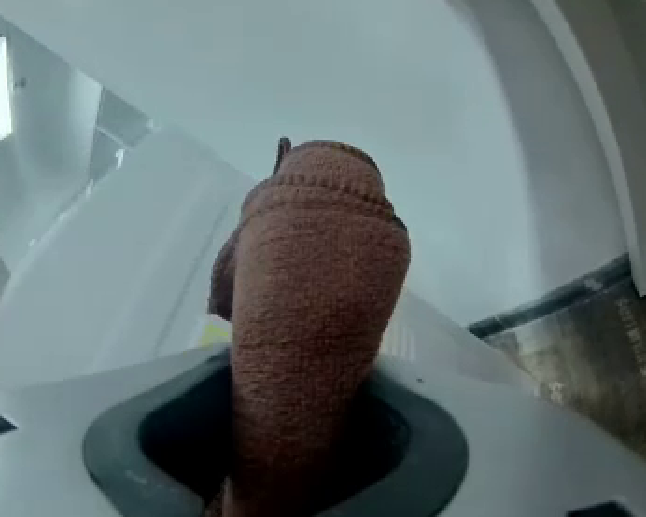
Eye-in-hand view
1. farther from camera: pixel (x=402, y=28) or the brown cloth located at (x=310, y=286)?
pixel (x=402, y=28)
2. what is distance between pixel (x=402, y=28) and the brown cloth located at (x=310, y=286)
Round it. Spell it out.
twenty-nine centimetres
3. pixel (x=107, y=99) further than 400 centimetres from cam
(yes/no)
no
4. What is the depth value of pixel (x=279, y=404)? Round it. Spell it out.
eight centimetres
5. Is pixel (x=53, y=163) more remote from the camera than pixel (x=180, y=8)? (yes/no)
yes
6. i need the depth for pixel (x=355, y=293)
Round it. Spell it out.
eight centimetres
7. Would you say pixel (x=301, y=204) lies more than 3.2 centimetres from where the camera is? (yes/no)
yes
